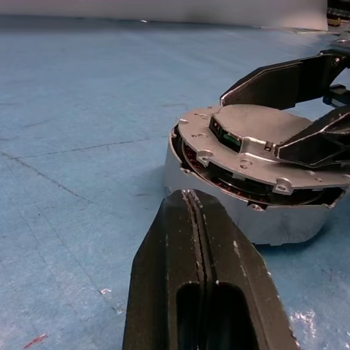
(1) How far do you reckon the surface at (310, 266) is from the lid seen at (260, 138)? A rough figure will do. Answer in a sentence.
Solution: The distance separating the surface at (310, 266) and the lid seen at (260, 138) is roughly 7 cm.
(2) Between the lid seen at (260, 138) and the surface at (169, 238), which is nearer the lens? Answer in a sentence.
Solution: Between the lid seen at (260, 138) and the surface at (169, 238), the nearer to the camera turns out to be the surface at (169, 238).
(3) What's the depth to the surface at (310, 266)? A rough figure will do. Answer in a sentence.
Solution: Looking through the camera, the surface at (310, 266) is about 14 cm away.
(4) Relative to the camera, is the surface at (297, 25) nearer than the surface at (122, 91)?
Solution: no
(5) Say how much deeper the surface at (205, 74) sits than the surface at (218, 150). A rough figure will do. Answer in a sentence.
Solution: The extra depth of the surface at (205, 74) over the surface at (218, 150) is 24 cm.
